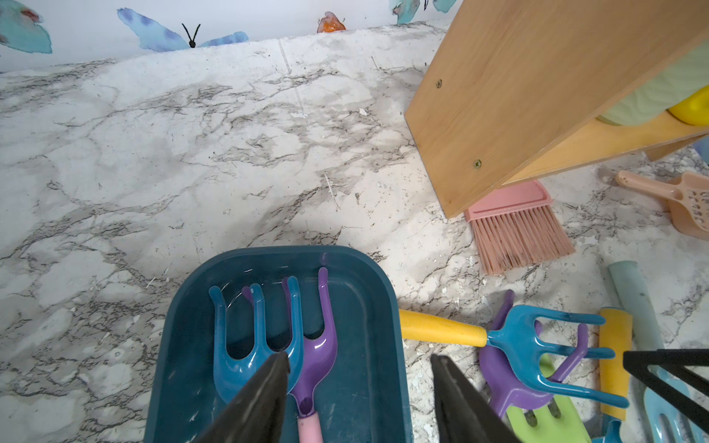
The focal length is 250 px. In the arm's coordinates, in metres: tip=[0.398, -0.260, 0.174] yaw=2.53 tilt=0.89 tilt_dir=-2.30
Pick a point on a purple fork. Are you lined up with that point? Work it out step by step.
Purple fork: at (510, 392)
Where the gripper would land if lowered vertically: (335, 352)
Gap right in the picture ≈ 0.163 m
Gap up in the picture ≈ -0.034 m
Picture right, in the arm's axes = (cos(yaw), sin(yaw)) = (cos(2.53), sin(2.53)) = (-0.819, 0.574)
Picture up, in the arm's axes = (-sin(yaw), cos(yaw)) = (-0.574, -0.819)
Move = gap right × picture right + gap up × picture up = 0.163 × (-0.819, 0.574) + (-0.034) × (-0.574, -0.819) = (-0.114, 0.121) m
Goal = tip + move = (0.398, -0.260) + (-0.114, 0.121) = (0.284, -0.139) m
Distance to move = √((-0.114)² + 0.121²) = 0.166 m
Lined up (within 0.02 m)? 0.166 ≥ 0.02, so no
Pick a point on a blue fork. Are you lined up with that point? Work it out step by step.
Blue fork: at (235, 371)
Where the gripper would land if lowered vertically: (335, 352)
Gap right in the picture ≈ -0.078 m
Gap up in the picture ≈ -0.011 m
Picture right, in the arm's axes = (cos(yaw), sin(yaw)) = (cos(2.53), sin(2.53)) = (-0.819, 0.574)
Picture up, in the arm's axes = (-sin(yaw), cos(yaw)) = (-0.574, -0.819)
Move = gap right × picture right + gap up × picture up = -0.078 × (-0.819, 0.574) + (-0.011) × (-0.574, -0.819) = (0.070, -0.036) m
Goal = tip + move = (0.398, -0.260) + (0.070, -0.036) = (0.468, -0.296) m
Distance to move = √(0.070² + (-0.036)²) = 0.079 m
Lined up (within 0.02 m)? 0.079 ≥ 0.02, so no
